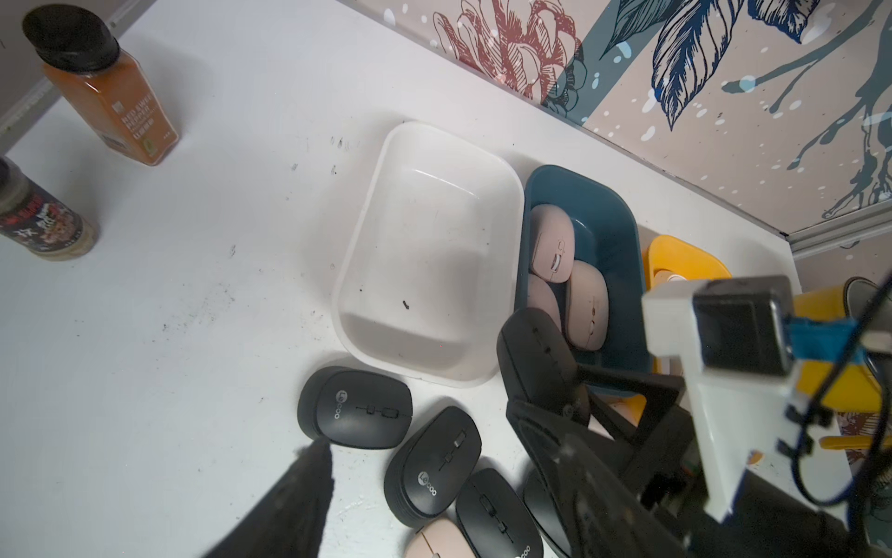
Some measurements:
**Along the approach direction, how far must the gripper still advance to reach the white bin located at (424, 250)?**
27.0 centimeters

**Compute the distance along the gripper's forward axis from the finger tips to the blue bin located at (579, 193).**
35.3 centimeters

**What's the approach distance from the fingertips to the spice jars located at (116, 102)?**
20.2 centimeters

**Operator check: the black mouse located at (531, 353) left or right of TCP?**
right

